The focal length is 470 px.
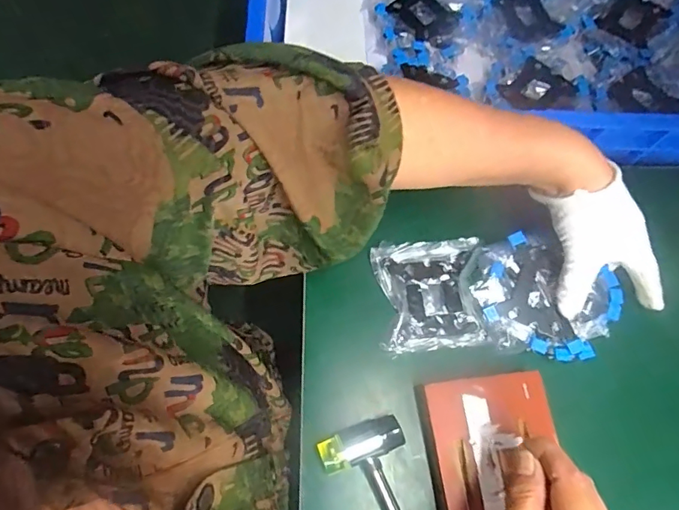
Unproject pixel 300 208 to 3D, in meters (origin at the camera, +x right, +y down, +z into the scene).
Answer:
(-0.029, -0.033, 0.335)

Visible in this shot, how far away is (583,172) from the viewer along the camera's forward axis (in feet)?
1.269

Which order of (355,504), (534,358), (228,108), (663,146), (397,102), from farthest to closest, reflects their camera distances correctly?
(663,146) → (534,358) → (355,504) → (397,102) → (228,108)

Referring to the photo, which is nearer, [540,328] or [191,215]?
[191,215]

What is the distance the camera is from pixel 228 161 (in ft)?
0.930

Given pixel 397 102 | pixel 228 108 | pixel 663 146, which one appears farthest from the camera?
pixel 663 146

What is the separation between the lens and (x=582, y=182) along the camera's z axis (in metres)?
0.388

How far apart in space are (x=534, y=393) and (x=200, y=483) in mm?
287

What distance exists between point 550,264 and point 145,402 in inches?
14.42

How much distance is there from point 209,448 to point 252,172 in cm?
17.5

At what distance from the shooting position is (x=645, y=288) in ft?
1.463

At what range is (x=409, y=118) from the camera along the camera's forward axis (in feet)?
1.158

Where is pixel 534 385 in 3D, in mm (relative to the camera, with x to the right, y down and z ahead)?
(166, 112, 421)

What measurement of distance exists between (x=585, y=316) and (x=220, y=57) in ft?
1.232

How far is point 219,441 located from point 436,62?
497 millimetres

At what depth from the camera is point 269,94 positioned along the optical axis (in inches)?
11.96

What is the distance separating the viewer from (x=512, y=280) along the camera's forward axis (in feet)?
1.478

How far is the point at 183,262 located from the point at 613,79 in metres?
0.557

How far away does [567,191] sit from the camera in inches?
15.52

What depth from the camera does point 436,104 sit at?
36.1cm

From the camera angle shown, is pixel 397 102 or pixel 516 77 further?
pixel 516 77

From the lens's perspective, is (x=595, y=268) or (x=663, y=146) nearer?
(x=595, y=268)

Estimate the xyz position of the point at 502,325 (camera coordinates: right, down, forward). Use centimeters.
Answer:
(14.6, 6.3, 44.2)
